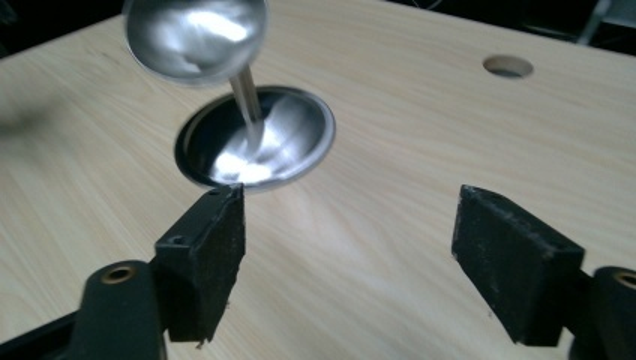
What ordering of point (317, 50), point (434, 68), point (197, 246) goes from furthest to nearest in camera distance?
point (317, 50)
point (434, 68)
point (197, 246)

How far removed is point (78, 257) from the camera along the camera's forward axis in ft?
0.76

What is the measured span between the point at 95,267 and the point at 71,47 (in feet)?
1.33

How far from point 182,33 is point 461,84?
25.7cm

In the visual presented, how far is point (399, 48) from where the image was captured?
37.8cm

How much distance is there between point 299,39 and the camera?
0.42 metres

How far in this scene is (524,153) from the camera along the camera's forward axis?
25.9cm

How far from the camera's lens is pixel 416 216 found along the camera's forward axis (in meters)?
0.23

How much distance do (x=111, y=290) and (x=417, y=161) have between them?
240 millimetres

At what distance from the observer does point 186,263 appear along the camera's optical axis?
0.07m

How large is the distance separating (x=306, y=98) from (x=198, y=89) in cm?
13.1

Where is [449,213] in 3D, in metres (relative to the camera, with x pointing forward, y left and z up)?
(0.229, -0.094, -0.023)

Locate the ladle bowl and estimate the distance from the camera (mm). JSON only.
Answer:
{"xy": [195, 38], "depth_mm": 226}

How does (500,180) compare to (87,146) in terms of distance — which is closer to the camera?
(500,180)

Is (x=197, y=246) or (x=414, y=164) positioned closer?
(x=197, y=246)

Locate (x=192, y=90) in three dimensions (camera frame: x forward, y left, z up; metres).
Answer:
(0.363, 0.139, 0.101)

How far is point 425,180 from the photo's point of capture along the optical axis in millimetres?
251

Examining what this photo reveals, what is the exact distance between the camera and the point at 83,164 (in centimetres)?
29.8
